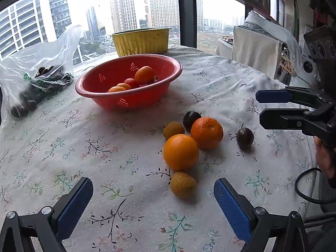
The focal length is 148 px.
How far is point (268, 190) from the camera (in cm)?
12.9
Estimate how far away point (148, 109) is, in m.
0.246
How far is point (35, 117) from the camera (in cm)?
27.9
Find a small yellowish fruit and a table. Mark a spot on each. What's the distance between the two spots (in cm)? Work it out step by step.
Small yellowish fruit: at (183, 184), depth: about 13.0 cm
Table: at (38, 151), depth: about 19.7 cm
Offset across the image: about 22.6 cm
Depth offset = 19.7 - 13.0 = 6.7 cm
Straight-line distance = sqrt(offset across the image^2 + depth offset^2) = sqrt(22.6^2 + 6.7^2) = 23.6 cm
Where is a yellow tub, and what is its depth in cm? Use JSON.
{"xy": [141, 42], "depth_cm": 42.3}
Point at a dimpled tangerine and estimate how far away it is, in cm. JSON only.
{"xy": [206, 133], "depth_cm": 15.7}
